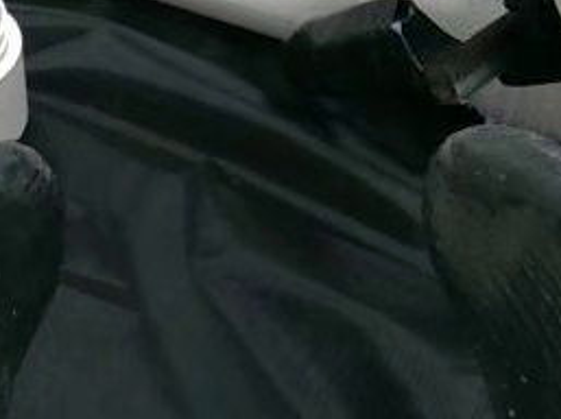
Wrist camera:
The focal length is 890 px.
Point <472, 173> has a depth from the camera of 94 mm.
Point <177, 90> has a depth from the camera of 295 mm.
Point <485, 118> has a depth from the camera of 298 mm.
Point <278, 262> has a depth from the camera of 253 mm.
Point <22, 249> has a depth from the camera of 86 mm.
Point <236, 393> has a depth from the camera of 224 mm.
